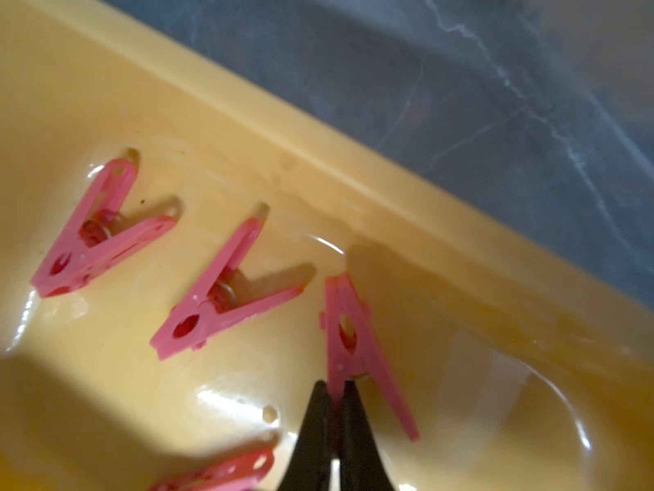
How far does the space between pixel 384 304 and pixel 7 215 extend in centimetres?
15.4

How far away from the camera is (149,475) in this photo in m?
0.11

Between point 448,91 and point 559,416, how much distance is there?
0.12 meters

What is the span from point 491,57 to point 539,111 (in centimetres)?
2.6

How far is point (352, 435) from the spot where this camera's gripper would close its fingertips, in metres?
0.03

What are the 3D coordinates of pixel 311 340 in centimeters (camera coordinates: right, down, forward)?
(-0.6, 3.3, 10.5)

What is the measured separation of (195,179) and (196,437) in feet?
0.31

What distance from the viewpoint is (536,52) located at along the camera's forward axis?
0.10 m

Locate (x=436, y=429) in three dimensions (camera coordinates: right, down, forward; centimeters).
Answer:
(4.0, 6.2, 10.1)

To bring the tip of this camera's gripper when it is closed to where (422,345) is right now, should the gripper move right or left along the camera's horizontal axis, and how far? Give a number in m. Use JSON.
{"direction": "right", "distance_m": 0.035}

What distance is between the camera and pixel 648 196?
0.320ft

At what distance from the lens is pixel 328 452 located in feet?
0.22

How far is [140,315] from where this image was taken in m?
0.11

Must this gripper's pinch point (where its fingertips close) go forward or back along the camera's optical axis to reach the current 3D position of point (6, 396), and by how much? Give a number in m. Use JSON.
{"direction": "forward", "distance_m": 0.018}

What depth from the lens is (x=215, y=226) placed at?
0.352 ft

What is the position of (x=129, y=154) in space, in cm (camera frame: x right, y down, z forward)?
(-7.8, -3.4, 10.7)

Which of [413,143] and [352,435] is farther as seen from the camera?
[413,143]

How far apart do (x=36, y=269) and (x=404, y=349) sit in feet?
0.49

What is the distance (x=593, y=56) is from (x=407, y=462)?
15.3 centimetres

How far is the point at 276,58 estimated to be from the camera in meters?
0.11

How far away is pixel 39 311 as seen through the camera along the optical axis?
0.370 ft

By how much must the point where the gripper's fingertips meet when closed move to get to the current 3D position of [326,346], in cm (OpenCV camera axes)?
(0.1, -1.3, 0.8)

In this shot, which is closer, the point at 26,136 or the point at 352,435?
the point at 352,435

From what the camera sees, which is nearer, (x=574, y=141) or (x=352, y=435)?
(x=352, y=435)

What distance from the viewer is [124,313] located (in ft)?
0.36
